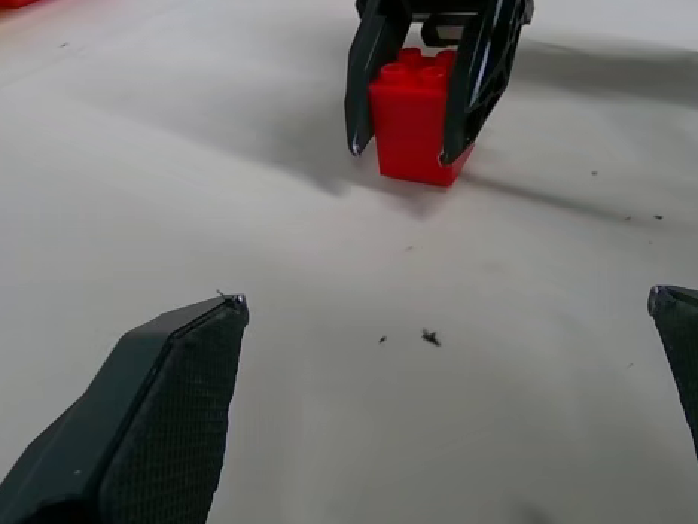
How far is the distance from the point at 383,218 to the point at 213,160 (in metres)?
0.083

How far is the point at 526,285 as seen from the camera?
0.603 feet

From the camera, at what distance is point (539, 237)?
0.202m

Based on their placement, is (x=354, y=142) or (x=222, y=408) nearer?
(x=222, y=408)

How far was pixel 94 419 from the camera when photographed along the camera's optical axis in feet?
0.213

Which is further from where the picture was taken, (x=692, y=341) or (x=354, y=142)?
(x=354, y=142)

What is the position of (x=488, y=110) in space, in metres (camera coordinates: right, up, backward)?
(0.053, 0.057, -0.220)

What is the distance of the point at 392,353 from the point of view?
0.539 ft

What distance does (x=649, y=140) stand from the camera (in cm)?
24.9

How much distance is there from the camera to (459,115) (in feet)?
0.653

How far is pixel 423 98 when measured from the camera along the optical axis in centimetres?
20.8

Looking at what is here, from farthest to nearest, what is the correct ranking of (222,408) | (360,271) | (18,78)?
(18,78)
(360,271)
(222,408)

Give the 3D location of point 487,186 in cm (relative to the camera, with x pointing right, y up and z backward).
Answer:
(5.4, 2.9, -22.6)

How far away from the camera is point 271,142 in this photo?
0.853ft

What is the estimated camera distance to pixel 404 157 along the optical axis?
225 millimetres

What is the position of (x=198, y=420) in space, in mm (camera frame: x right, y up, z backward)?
(-20, -22, -80)

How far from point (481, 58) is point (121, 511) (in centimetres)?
18.7

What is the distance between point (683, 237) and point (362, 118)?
12.3 centimetres

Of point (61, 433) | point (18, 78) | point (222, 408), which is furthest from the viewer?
point (18, 78)

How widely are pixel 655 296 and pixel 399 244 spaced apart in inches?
4.33

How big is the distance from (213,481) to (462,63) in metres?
0.166

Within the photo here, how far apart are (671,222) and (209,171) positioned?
7.11 inches

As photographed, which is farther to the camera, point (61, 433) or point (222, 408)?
point (222, 408)
